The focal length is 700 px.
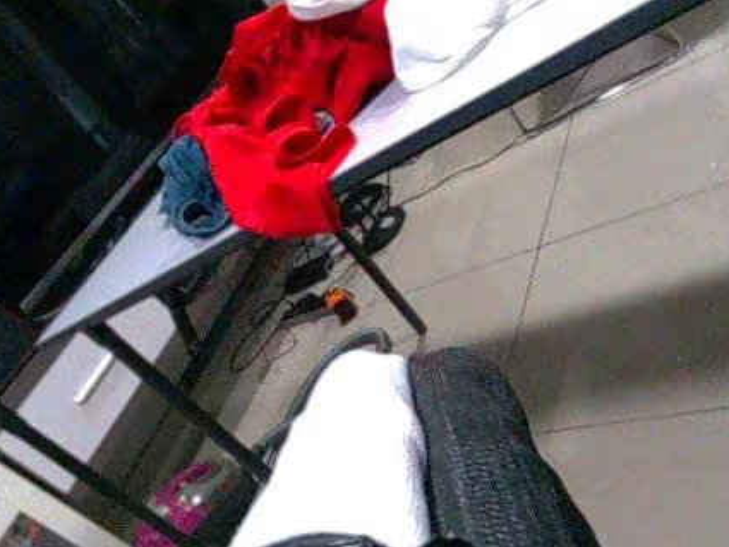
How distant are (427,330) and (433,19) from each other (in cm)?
108.1

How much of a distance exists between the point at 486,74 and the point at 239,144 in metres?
0.302

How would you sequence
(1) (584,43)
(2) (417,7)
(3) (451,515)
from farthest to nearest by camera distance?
(2) (417,7) > (1) (584,43) > (3) (451,515)

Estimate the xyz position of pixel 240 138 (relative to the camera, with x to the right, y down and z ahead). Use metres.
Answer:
(-0.137, -0.148, 0.771)

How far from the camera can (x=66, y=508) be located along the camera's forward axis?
1.506 m

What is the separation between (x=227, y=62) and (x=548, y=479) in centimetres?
86.2

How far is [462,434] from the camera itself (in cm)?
7.3

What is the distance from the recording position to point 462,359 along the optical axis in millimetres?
92

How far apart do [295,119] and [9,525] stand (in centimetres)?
117.6

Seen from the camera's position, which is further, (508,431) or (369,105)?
(369,105)

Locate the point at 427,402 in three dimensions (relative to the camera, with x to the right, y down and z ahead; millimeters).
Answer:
(8, 16, 83)

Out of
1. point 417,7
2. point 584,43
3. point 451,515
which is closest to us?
point 451,515

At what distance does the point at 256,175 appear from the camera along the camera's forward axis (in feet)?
2.396

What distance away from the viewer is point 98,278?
3.714ft

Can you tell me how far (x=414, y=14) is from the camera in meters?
0.682

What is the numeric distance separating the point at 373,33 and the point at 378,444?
2.283 ft

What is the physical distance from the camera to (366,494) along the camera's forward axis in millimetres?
68

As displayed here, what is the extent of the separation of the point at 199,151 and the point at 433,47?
30.4 centimetres

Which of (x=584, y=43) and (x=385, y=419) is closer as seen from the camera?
(x=385, y=419)

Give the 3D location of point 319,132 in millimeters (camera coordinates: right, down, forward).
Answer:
(-50, -151, 763)

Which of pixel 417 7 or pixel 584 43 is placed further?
pixel 417 7

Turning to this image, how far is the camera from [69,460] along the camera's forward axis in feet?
3.306

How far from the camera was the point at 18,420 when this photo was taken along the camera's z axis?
0.976 metres
